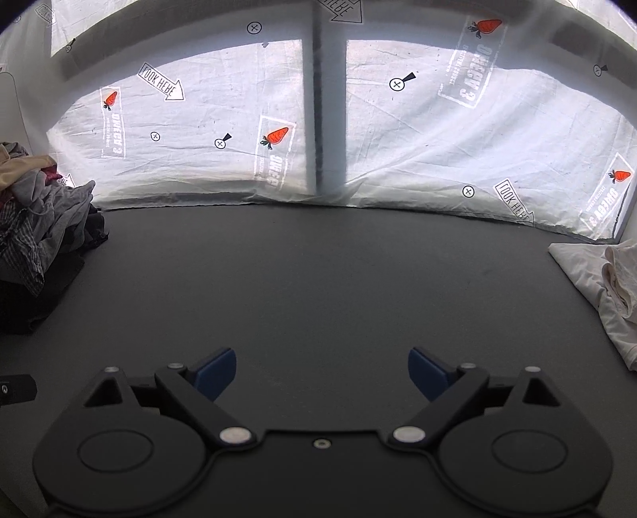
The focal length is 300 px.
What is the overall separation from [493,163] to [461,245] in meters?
0.217

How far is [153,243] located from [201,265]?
163 mm

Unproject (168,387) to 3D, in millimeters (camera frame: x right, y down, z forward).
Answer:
(-45, 32, 72)

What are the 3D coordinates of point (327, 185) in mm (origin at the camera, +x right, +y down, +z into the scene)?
(7, -195, 614)

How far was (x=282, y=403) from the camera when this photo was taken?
0.993 ft

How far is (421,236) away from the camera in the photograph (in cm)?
53.9

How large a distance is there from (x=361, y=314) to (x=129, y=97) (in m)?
0.728

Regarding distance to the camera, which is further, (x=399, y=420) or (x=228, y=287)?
(x=228, y=287)

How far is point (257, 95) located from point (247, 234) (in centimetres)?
28.9

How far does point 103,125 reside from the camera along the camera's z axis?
556 millimetres

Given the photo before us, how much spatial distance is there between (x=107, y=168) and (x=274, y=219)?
22.09 inches

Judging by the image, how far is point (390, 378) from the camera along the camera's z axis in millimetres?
323

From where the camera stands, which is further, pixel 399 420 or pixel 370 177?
pixel 370 177

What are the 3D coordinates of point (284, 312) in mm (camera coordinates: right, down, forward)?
(-56, 49, 405)

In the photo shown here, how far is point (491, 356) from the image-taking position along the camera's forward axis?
0.333m

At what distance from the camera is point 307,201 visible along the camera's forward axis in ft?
2.067

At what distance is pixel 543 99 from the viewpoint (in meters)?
0.395

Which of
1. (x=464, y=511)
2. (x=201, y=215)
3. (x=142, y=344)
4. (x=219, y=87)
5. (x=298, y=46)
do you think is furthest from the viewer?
(x=201, y=215)

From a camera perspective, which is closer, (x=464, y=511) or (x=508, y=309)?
(x=464, y=511)

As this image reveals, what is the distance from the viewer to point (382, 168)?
57.5cm

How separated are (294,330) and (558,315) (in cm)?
42.5

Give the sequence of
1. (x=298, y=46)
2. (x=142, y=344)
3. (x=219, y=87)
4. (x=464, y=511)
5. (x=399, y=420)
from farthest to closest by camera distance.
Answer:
(x=219, y=87)
(x=298, y=46)
(x=142, y=344)
(x=399, y=420)
(x=464, y=511)

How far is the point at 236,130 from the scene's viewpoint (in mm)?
572
